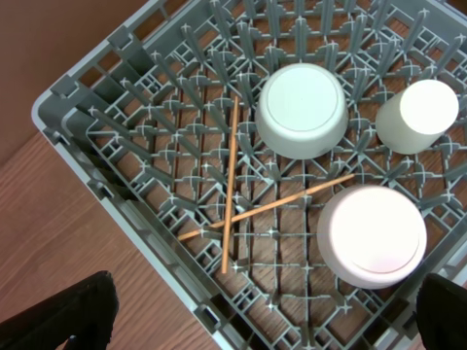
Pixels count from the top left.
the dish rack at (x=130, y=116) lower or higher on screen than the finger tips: Higher
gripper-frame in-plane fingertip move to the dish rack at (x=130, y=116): Left 20.2 cm, down 4.5 cm
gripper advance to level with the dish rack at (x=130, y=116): 38.5 cm
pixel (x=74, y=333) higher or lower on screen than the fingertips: Lower
